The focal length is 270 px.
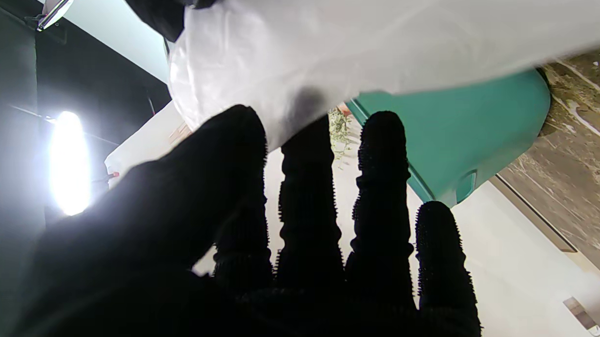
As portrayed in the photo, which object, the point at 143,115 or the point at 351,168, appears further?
the point at 143,115

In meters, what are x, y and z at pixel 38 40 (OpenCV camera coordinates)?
(-2.355, -1.155, 2.384)

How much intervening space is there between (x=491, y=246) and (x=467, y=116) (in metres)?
0.406

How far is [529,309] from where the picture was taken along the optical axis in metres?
0.458

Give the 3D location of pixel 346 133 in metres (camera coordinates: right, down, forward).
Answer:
(0.134, -0.100, 0.761)

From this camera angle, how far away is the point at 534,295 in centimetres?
46.2

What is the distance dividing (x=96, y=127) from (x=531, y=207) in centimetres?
334.9

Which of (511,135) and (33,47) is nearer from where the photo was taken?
(511,135)

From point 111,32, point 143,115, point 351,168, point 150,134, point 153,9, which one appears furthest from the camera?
point 143,115

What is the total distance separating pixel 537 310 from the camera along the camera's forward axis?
0.453 m

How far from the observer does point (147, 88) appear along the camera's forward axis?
292.0 centimetres

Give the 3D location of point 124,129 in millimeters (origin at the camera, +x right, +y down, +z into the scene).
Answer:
(-1866, -410, 2834)

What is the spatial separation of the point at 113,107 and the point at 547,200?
3.359 m

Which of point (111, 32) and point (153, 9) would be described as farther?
point (111, 32)

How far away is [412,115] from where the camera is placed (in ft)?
0.869

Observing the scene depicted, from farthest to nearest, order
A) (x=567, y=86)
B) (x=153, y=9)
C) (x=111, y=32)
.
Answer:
(x=111, y=32) > (x=567, y=86) > (x=153, y=9)

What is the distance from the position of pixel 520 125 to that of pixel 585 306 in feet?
1.375

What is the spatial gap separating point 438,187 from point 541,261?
40.8 centimetres

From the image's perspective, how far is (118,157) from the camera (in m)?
1.255

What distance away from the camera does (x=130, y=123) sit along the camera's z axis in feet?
9.384

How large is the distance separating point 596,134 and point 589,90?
50 mm

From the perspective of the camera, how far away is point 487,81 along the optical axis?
9.74 inches

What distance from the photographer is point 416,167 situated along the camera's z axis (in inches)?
9.80
